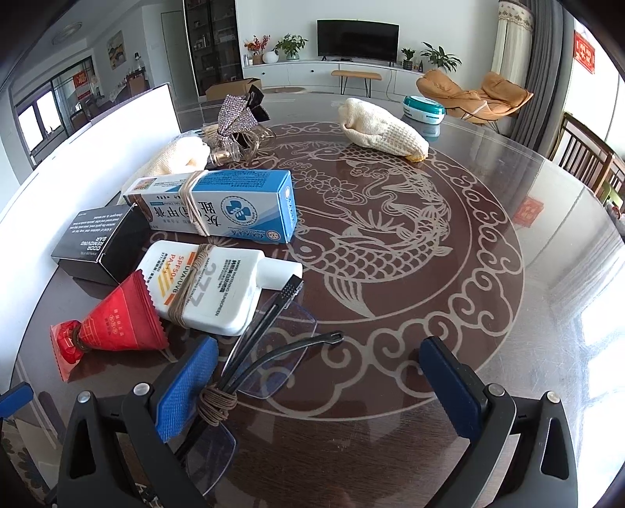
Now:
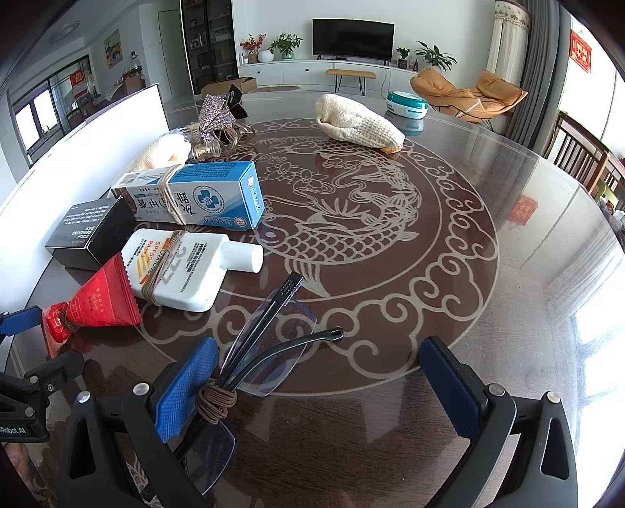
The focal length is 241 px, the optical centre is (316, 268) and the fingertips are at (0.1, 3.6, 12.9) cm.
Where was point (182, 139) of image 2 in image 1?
[200, 142]
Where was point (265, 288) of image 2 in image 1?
[305, 308]
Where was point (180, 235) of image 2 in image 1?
[208, 249]
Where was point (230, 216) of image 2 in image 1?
[262, 229]
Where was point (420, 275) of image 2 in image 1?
[457, 291]
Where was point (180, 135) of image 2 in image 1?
[198, 138]
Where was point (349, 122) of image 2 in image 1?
[375, 128]
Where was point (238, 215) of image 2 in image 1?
[271, 228]
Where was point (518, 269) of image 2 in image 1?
[541, 282]
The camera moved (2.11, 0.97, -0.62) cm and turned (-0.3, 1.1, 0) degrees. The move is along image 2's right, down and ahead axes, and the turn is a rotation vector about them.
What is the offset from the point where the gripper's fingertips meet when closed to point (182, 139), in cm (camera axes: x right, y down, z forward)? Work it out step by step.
In image 1: (200, 142)
Lens distortion: too large to triangulate
Estimated depth ≈ 17.6 cm
Right of the camera ≈ -12.5 cm
Down from the camera ≈ -12.0 cm
From the fingertips = (right, down, depth) - fingertips = (-12.5, -12.0, 17.6) - (0.1, 3.6, 12.9) = (-12.6, -15.6, 4.7) cm
Would the fingertips close on that exact spot? no
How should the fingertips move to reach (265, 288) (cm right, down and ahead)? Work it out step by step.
In image 1: (305, 308)
Lens distortion: small
Without the rotation = (305, 308) rotated by (0.3, -1.1, 0) degrees = (300, 307)
Parallax in x = 300 - 265 = 35 px
Pixels from centre = 300 - 316 = -16 px
Depth = (focal length * move right - pixels from centre * move ahead) / parallax = (241 * 2.11 - (-16) * (-0.62)) / 35 = (508.51 - 9.92) / 35 = 498.59 / 35 = 14.2 cm
Right of the camera = (x - centre x) * depth / focal length = (265 - 316) * 14.2 / 241 = -3.0 cm
Down from the camera = (y - centre y) * depth / focal length = (288 - 268) * 14.2 / 241 = 1.2 cm
From the fingertips = (right, down, depth) - fingertips = (-3.0, 1.2, 14.2) - (0.1, 3.6, 12.9) = (-3.1, -2.4, 1.3) cm
Would the fingertips close on that exact spot? no
